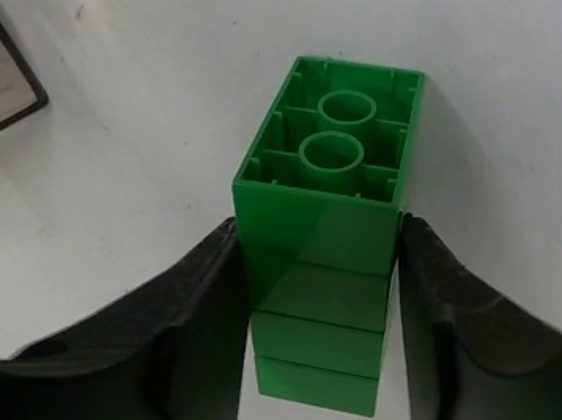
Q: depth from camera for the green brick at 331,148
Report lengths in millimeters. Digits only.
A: 128
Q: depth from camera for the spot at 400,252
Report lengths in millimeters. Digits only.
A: 126
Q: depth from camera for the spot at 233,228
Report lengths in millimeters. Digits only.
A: 135
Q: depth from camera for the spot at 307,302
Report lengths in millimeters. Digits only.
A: 137
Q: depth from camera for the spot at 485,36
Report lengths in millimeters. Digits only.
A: 132
